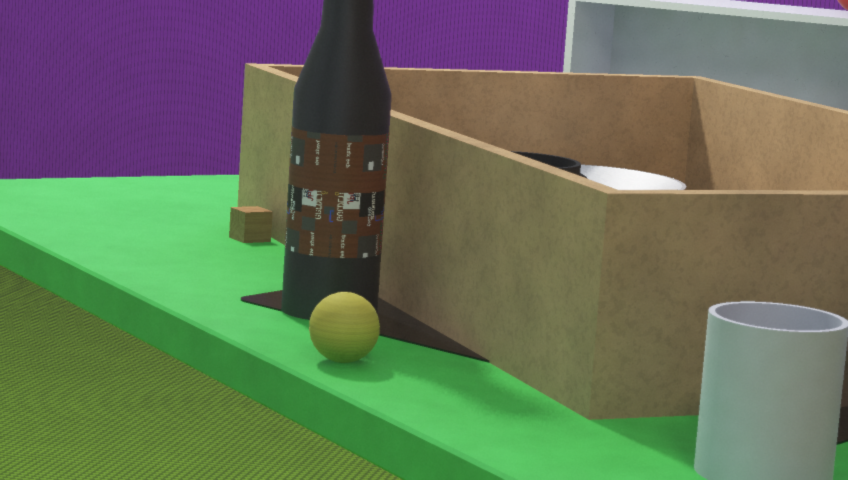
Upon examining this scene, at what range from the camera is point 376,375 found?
1190 mm

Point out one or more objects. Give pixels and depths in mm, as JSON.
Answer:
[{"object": "mug", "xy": [770, 392], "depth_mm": 1004}, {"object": "block", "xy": [250, 224], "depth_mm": 1562}]

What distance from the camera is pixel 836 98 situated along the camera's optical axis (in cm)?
259.0

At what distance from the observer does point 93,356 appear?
3867 millimetres

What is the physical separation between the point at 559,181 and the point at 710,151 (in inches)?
24.82

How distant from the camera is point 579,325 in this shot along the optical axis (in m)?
1.134

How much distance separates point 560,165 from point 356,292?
20.2cm

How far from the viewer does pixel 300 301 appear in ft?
4.314

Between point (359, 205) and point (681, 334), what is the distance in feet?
0.824

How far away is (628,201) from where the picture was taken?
111.0 centimetres

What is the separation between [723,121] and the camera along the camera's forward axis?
1.744 metres

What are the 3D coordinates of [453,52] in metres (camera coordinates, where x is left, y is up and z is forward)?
(-0.057, 0.361, 4.148)

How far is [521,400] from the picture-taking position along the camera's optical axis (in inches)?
45.52

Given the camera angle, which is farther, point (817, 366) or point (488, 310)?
point (488, 310)

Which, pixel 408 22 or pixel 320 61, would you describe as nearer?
pixel 320 61

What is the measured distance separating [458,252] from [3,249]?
0.427 m

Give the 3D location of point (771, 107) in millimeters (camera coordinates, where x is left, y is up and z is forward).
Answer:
(-271, 103, 1677)
